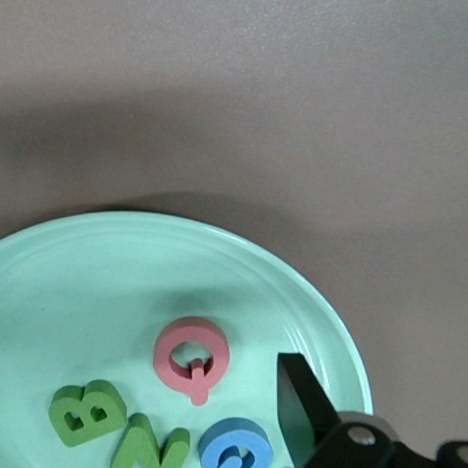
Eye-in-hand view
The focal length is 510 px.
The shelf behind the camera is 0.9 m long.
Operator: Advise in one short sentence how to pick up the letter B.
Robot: Grip it gently by its opposite outer edges and lift it straight up.
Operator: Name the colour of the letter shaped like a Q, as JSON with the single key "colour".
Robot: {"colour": "pink"}
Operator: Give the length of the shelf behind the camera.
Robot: 0.9 m
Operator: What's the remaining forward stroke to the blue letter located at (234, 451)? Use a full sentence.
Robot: The approach-axis offset between the TCP and the blue letter located at (234, 451) is 2.2 inches.
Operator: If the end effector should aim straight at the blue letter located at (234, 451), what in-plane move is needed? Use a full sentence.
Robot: The in-plane displacement between the gripper axis and the blue letter located at (234, 451) amounts to 1.8 inches to the right and 2.8 inches down.
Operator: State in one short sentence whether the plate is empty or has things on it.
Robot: The plate has several letters on it.
